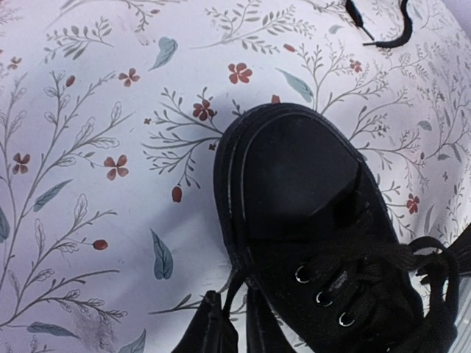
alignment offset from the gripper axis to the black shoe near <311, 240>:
31 mm right / 22 mm up
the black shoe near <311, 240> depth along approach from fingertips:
11 mm
